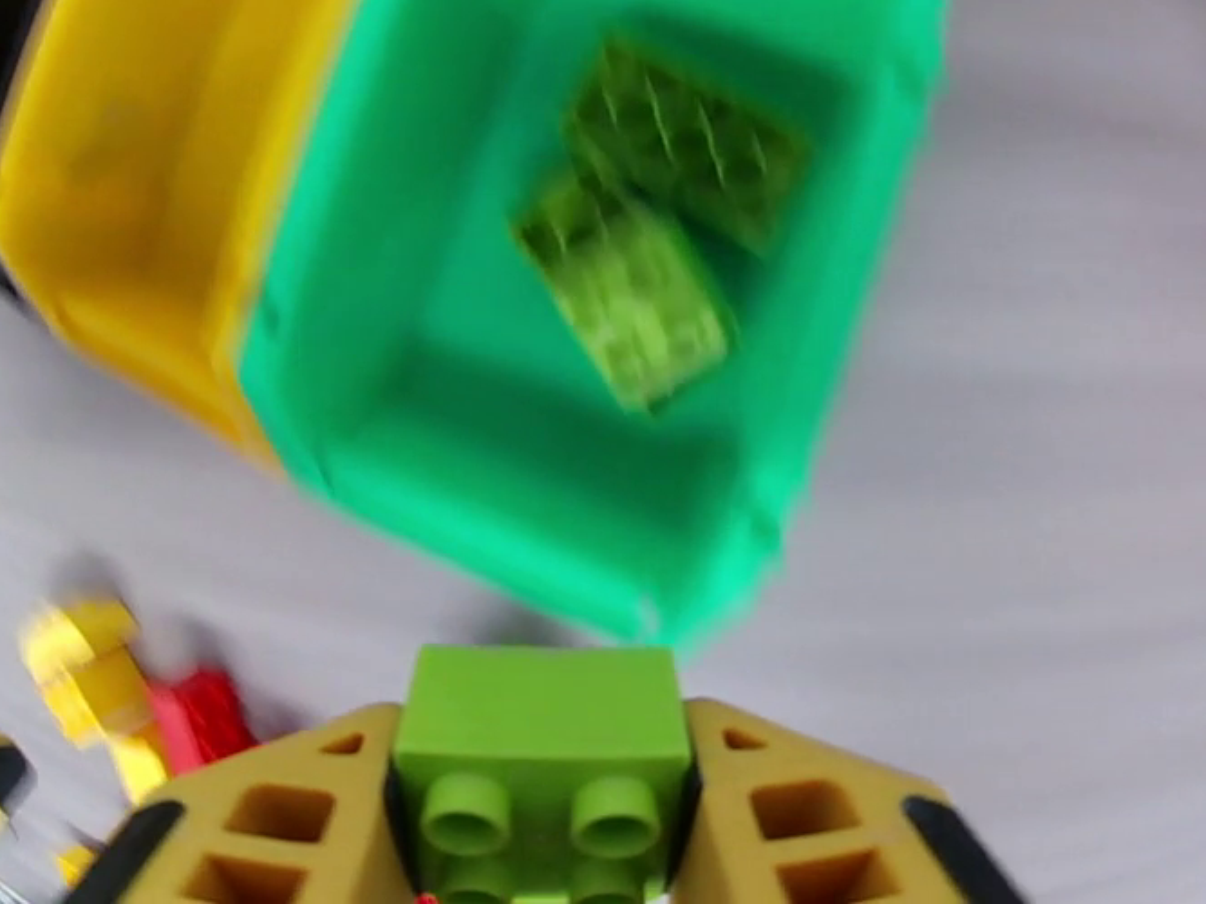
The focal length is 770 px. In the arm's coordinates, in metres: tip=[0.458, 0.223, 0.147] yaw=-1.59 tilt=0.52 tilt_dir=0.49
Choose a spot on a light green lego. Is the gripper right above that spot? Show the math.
Light green lego: at (541, 738)
Where the gripper would land: (568, 740)
Error right in the image ≈ 0.003 m
Error up in the image ≈ 0.012 m
Image right, in the arm's axes = (cos(yaw), sin(yaw)) = (cos(-1.59), sin(-1.59)) = (-0.019, -1.000)
Image up, in the arm's axes = (-sin(yaw), cos(yaw)) = (1.000, -0.019)
Move = error right × image right + error up × image up = 0.003 × (-0.019, -1.000) + 0.012 × (1.000, -0.019) = (0.012, -0.003) m
Target = tip + move = (0.458, 0.223) + (0.012, -0.003) = (0.470, 0.220) m
Distance to move = √(0.012² + (-0.003)²) = 0.012 m
Lined up (within 0.02 m)? 0.012 < 0.02, so yes
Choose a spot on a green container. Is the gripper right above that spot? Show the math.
Green container: at (848, 259)
Where the gripper would land: (568, 740)
Error right in the image ≈ 0.039 m
Error up in the image ≈ 0.067 m
Image right, in the arm's axes = (cos(yaw), sin(yaw)) = (cos(-1.59), sin(-1.59)) = (-0.019, -1.000)
Image up, in the arm's axes = (-sin(yaw), cos(yaw)) = (1.000, -0.019)
Move = error right × image right + error up × image up = 0.039 × (-0.019, -1.000) + 0.067 × (1.000, -0.019) = (0.066, -0.040) m
Target = tip + move = (0.458, 0.223) + (0.066, -0.040) = (0.524, 0.183) m
Distance to move = √(0.066² + (-0.040)²) = 0.077 m
Lined up (within 0.02 m)? 0.077 ≥ 0.02, so no
